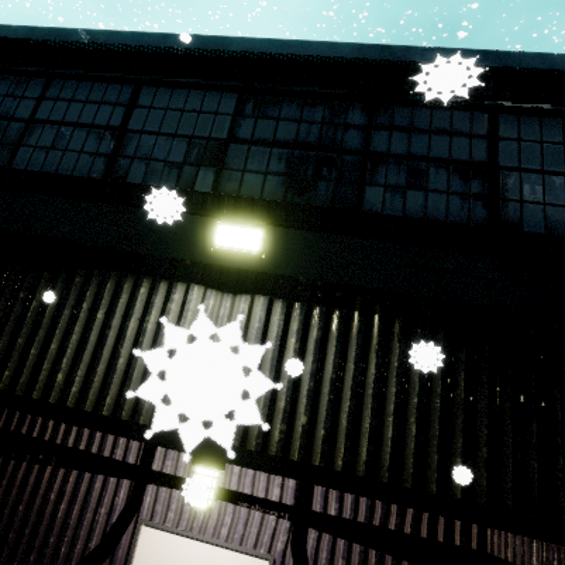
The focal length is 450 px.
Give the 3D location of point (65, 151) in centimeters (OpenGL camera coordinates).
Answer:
(-248, 149, -480)

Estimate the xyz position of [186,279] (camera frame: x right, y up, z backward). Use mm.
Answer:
(-903, 33, -4065)

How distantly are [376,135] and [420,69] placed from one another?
863 mm

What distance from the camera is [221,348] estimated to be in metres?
0.61

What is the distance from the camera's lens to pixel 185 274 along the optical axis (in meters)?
4.09

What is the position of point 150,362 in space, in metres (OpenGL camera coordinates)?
(-0.18, -0.11, -0.59)

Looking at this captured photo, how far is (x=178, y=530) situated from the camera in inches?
198

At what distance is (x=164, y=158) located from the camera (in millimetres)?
4746

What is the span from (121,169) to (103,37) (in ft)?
5.80

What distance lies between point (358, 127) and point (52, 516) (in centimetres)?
565

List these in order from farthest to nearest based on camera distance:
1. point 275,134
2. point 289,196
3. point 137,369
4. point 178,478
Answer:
point 178,478
point 275,134
point 289,196
point 137,369

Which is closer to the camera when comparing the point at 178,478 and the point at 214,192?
the point at 214,192

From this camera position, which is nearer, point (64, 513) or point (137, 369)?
point (137, 369)

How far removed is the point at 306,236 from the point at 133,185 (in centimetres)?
185

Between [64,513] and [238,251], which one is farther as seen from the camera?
[64,513]

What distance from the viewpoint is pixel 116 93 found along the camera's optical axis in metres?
5.11

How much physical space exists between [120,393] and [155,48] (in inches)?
154

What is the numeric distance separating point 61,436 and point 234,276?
338 centimetres

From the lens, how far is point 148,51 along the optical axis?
201 inches

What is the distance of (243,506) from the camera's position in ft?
17.0

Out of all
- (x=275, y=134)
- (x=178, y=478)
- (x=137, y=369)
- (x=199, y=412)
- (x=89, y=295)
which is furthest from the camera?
(x=178, y=478)

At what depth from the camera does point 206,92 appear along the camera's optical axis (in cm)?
508

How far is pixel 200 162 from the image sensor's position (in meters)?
4.72
